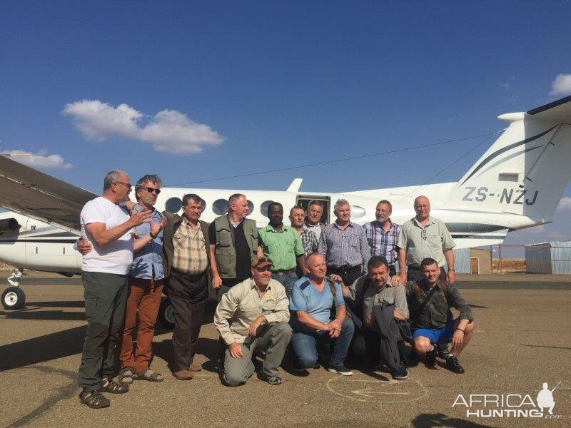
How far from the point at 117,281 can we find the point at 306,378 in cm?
226

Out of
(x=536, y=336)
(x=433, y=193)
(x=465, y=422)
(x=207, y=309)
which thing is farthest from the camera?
(x=433, y=193)

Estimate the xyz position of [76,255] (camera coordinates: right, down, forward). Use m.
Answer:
(-4.69, 0.93, 8.95)

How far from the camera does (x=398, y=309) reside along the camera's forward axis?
4.62 m

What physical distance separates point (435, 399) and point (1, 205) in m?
6.82

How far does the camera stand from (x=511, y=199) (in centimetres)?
1087

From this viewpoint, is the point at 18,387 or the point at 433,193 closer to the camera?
the point at 18,387

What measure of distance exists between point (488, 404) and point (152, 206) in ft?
12.6

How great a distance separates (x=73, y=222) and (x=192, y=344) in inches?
175

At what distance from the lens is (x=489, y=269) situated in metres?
30.3

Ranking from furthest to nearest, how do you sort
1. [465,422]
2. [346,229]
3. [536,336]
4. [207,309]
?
[207,309] > [536,336] > [346,229] > [465,422]

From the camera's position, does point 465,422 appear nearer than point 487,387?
Yes

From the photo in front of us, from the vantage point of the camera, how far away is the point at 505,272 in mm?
31812

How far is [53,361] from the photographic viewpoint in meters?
4.96

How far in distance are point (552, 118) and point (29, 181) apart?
39.1ft

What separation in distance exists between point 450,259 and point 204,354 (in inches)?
143

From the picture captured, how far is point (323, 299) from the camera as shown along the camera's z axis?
4.63 meters

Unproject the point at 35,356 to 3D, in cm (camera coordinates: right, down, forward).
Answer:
(-326, 186, 521)

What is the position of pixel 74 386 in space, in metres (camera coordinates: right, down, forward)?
(-2.13, 1.74, 4.03)

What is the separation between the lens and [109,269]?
11.7 feet

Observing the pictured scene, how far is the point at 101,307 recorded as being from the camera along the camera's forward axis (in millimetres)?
3539

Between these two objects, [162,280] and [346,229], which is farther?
[346,229]

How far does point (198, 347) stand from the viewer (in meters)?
5.85
